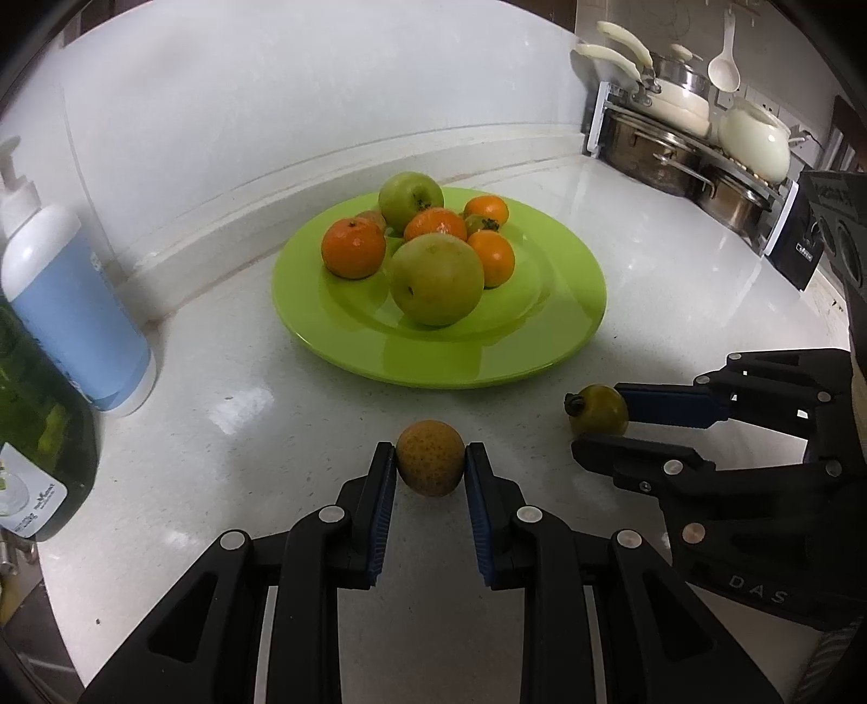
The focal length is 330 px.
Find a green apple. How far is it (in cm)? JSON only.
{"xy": [434, 274], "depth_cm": 15.3}
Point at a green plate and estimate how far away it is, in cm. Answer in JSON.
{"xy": [528, 324], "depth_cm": 18.4}
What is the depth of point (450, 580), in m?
0.11
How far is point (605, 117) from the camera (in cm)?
42.7
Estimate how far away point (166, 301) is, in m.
0.20
